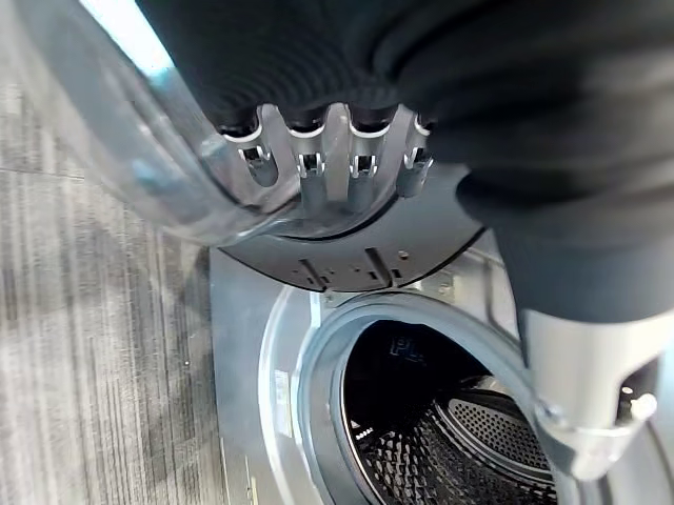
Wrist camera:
Prompt: From the camera's point of view, how much farther is the point at 68,23 than the point at 566,354?
Response: The point at 68,23 is farther from the camera than the point at 566,354 by 10.3 centimetres.

Prompt: Is the point at 374,160 nearer to the camera than the point at 36,442, or the other way round?
Response: Looking at the point at 36,442 and the point at 374,160, the camera sits closer to the point at 374,160.

Prompt: How far from the camera would you say the point at 262,325 is?
Response: In camera coordinates, the point at 262,325 has a depth of 49.7 centimetres.

Prompt: I'd like the distance from the camera to the point at 86,224.
Response: Relative to the camera, the point at 86,224 sits at a depth of 47.7 centimetres.

Prompt: Can you tell how far the point at 586,472 is from the camera?
Response: The camera is separated from the point at 586,472 by 9.3 centimetres.

Prompt: Now find how far the point at 68,23 is from the point at 374,160.
Response: The segment joining the point at 374,160 and the point at 68,23 has a length of 19.1 centimetres.

